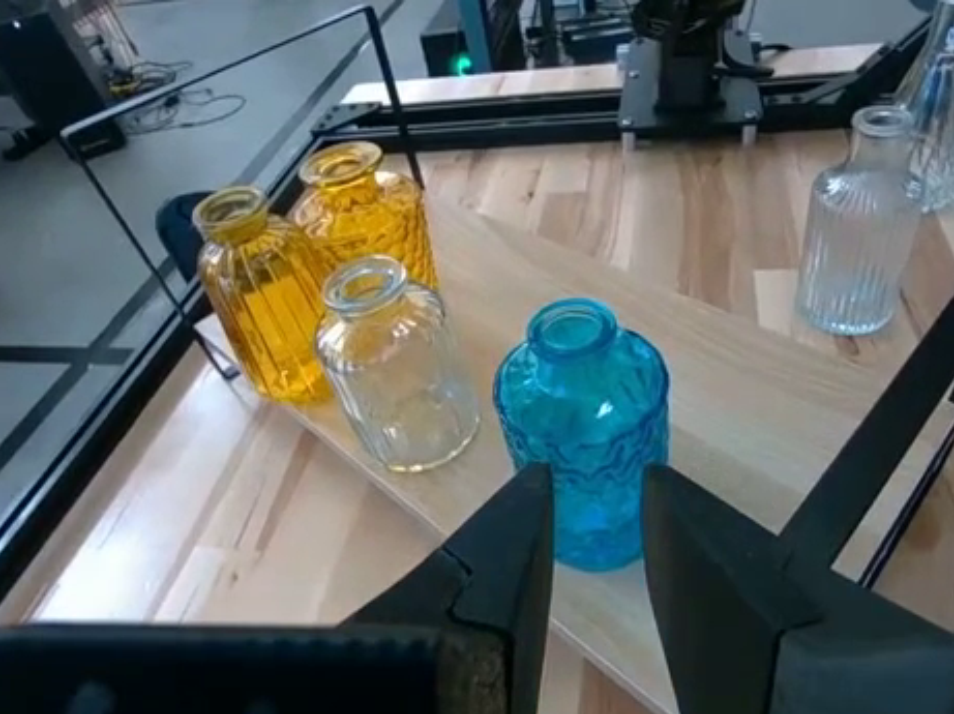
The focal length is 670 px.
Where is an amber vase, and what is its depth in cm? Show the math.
Location: (265, 270)
Edge pixels: (228, 190), (324, 398)
Apparent size = √((324 − 228)² + (398 − 190)²) = 229 px
Physical size ≈ 11.7 cm
Depth = focal length × physical size ÷ apparent size = 670 × 11.7 ÷ 229 = 34.2 cm
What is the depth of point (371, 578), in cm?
34.1
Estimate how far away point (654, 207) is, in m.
0.54
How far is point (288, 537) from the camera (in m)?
0.37
